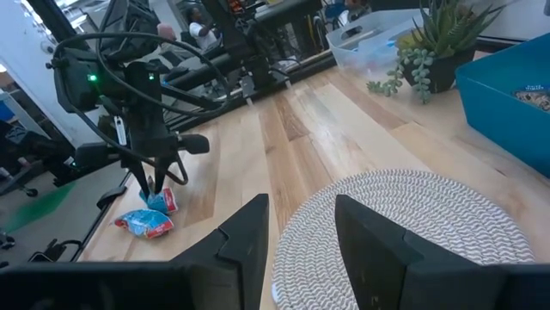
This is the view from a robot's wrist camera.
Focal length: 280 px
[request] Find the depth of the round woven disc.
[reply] Its depth is about 25.5 cm.
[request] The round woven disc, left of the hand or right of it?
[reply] The answer is right.
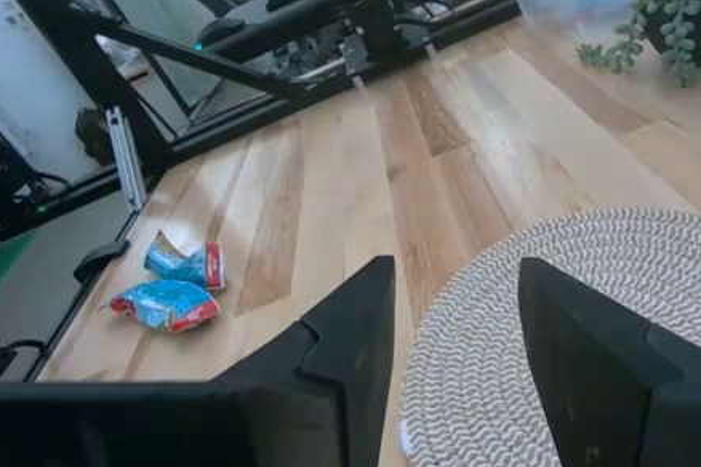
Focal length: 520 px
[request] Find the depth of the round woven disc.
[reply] Its depth is about 25.0 cm.
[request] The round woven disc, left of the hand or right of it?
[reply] The answer is right.
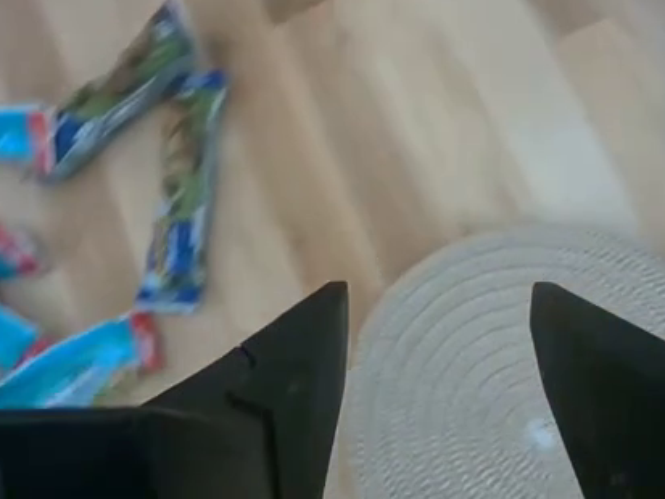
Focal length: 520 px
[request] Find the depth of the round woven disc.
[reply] Its depth is about 25.4 cm.
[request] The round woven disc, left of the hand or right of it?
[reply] The answer is right.
